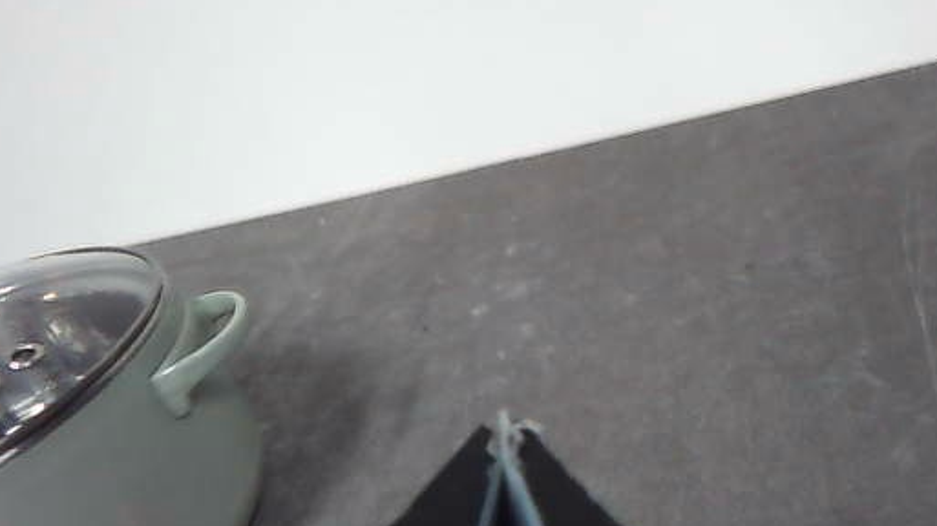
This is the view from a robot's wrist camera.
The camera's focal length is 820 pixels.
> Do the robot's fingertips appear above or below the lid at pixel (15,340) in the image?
below
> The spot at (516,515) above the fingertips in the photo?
no
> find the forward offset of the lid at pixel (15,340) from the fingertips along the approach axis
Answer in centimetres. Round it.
30
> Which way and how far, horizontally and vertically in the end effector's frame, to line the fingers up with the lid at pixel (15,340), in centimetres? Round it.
27 left / 12 down
